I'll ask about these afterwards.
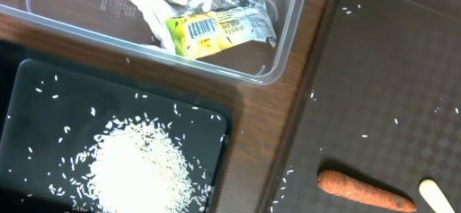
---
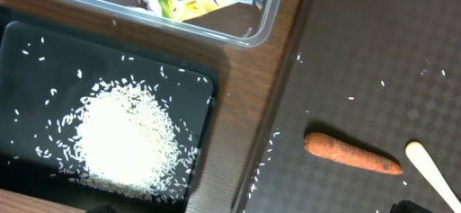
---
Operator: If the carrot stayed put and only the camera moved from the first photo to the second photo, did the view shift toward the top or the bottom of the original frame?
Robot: the bottom
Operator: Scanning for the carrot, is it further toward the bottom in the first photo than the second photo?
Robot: yes
